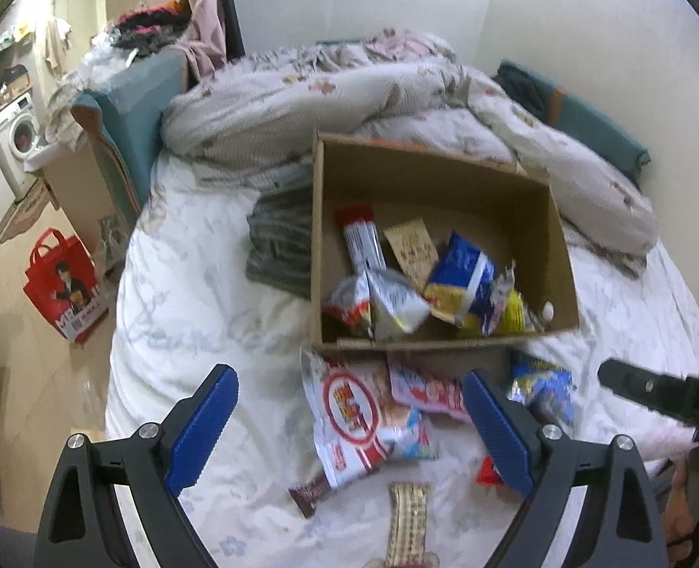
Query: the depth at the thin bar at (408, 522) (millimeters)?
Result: Roughly 187 millimeters.
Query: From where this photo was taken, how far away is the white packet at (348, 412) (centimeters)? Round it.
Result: Somewhere near 22 centimeters.
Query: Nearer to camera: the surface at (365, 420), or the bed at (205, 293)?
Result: The surface at (365, 420) sits closer.
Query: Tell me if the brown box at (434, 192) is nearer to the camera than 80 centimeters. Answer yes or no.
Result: yes
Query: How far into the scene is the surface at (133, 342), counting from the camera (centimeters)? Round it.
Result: It's 27 centimeters away.
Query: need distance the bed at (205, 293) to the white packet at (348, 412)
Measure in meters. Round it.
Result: Straight line: 0.21 meters.
